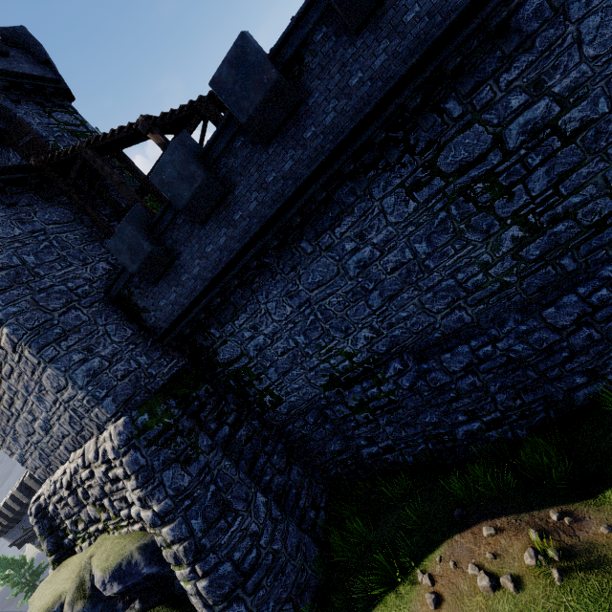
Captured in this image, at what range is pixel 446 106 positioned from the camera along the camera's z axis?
725cm

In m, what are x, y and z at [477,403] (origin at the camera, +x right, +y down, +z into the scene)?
(5.27, 2.98, 9.39)

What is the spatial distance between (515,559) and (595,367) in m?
5.32

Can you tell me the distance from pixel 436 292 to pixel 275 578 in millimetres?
9399

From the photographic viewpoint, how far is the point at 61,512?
12.7 meters

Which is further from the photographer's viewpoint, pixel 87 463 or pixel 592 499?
pixel 87 463

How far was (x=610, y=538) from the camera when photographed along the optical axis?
5598mm

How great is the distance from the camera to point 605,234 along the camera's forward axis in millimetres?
7590

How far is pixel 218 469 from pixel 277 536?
2.66 m

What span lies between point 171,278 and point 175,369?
3.68 meters

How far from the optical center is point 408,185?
26.6 ft

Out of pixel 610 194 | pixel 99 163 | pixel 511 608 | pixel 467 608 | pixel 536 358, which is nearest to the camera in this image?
pixel 511 608

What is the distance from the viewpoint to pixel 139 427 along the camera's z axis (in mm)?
9312

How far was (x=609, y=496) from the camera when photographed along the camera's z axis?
6.39 m

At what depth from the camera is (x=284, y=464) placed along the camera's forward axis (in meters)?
11.9

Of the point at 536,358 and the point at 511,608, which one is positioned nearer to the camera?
the point at 511,608

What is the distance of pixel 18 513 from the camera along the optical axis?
970 inches

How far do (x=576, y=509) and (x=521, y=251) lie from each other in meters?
5.98

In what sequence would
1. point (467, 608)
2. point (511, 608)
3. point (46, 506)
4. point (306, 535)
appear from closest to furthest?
point (511, 608)
point (467, 608)
point (306, 535)
point (46, 506)

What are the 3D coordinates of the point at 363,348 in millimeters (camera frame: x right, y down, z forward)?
(1982, 1458, 10484)

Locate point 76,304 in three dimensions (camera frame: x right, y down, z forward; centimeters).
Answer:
(-795, -5, 1058)

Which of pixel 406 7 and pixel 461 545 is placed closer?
pixel 406 7

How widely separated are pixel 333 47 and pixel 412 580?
1233 cm
